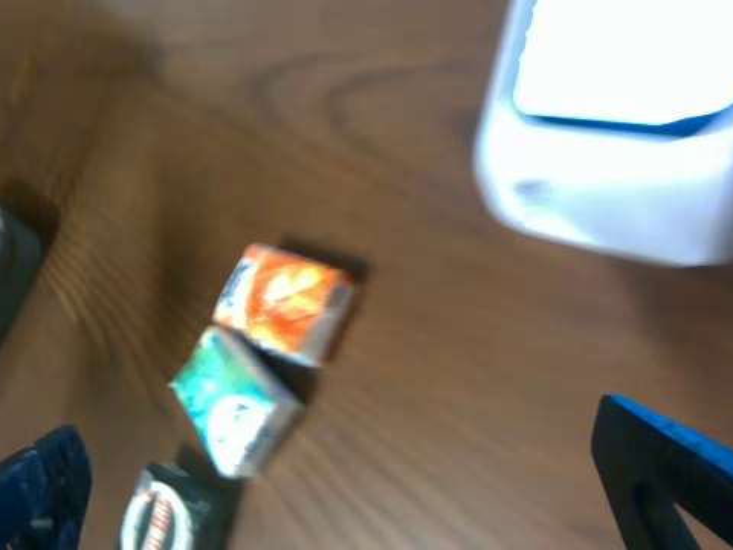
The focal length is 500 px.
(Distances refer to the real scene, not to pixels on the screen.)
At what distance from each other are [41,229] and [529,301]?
50.4cm

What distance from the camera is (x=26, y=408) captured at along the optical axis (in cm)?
41.4

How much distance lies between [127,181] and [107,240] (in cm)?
5.9

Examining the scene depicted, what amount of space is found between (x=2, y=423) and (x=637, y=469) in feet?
1.705

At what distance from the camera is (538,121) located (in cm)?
19.3

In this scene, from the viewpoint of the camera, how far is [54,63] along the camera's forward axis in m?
0.638

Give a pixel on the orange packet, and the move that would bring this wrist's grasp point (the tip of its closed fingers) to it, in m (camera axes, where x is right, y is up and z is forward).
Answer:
(287, 303), offset (-0.036, 0.019, 0.179)

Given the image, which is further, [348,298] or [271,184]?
[271,184]

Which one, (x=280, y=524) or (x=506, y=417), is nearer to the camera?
(x=506, y=417)

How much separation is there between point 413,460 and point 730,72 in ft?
0.636

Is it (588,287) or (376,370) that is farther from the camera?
(376,370)

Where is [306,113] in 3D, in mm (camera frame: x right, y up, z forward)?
(-44, 116, 354)

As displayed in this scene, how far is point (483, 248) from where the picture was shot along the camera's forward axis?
0.846 ft

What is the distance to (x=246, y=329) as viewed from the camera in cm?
28.1

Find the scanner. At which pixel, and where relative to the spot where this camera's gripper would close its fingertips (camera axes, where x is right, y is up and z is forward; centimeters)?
(636, 129), offset (9.9, 8.4, 8.1)

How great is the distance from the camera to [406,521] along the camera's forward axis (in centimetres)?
23.3

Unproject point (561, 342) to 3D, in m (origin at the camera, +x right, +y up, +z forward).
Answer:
(0.086, -0.030, 0.227)

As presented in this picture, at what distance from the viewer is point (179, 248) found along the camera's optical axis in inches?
14.89

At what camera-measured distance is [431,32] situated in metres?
0.321

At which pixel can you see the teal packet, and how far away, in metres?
(235, 401), 0.266 metres
